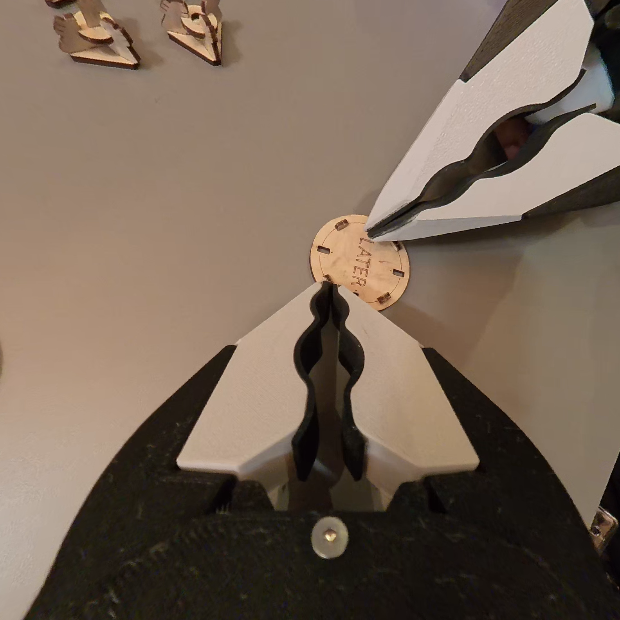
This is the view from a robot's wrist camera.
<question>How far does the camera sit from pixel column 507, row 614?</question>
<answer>Roughly 3.9 centimetres from the viewpoint.</answer>
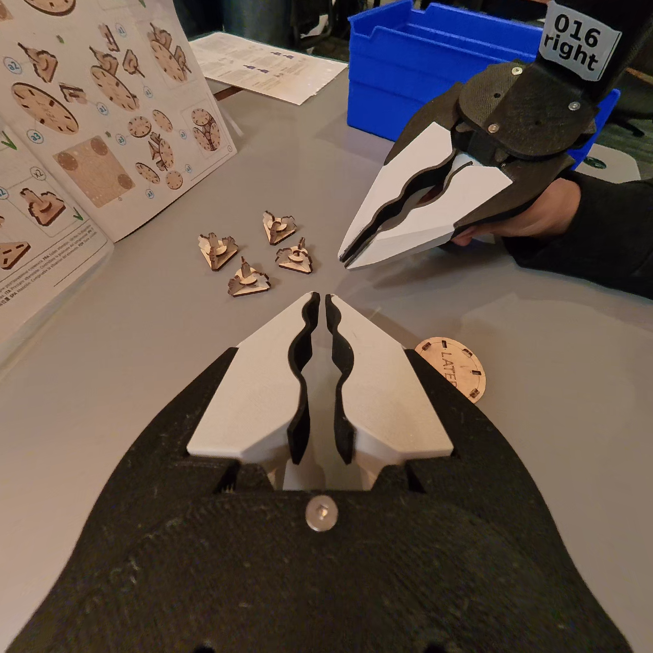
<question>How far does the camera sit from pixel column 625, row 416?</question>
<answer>Roughly 19.0 centimetres from the viewpoint.</answer>
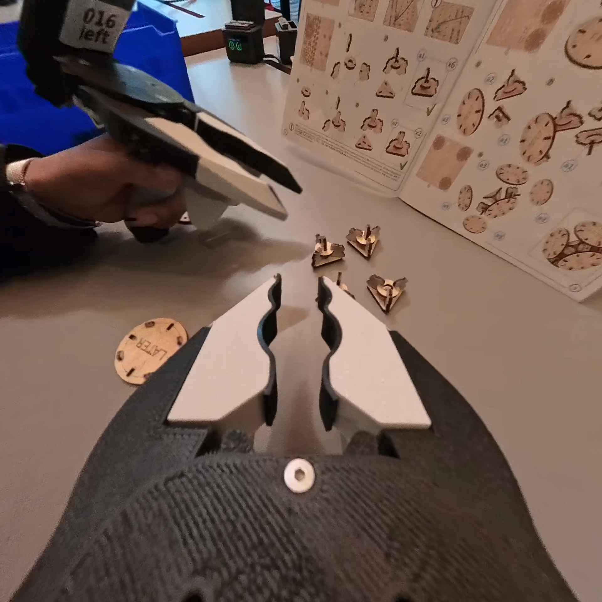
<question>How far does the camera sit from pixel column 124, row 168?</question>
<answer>Roughly 17.7 centimetres from the viewpoint.</answer>
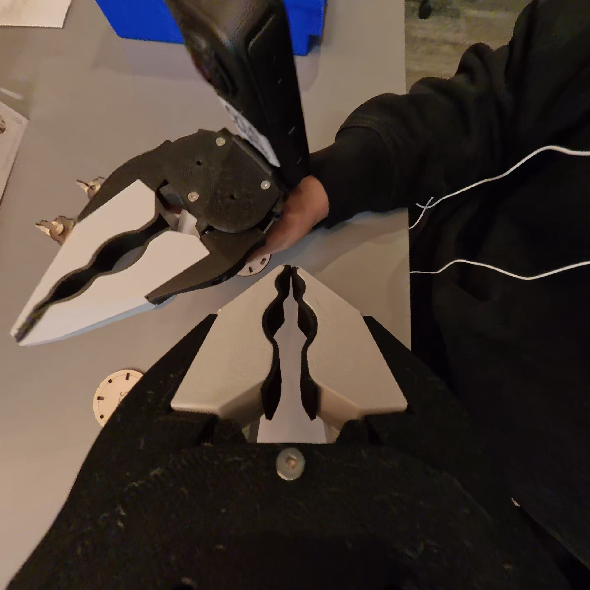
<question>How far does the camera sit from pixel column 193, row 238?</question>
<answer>Roughly 13.9 centimetres from the viewpoint.</answer>
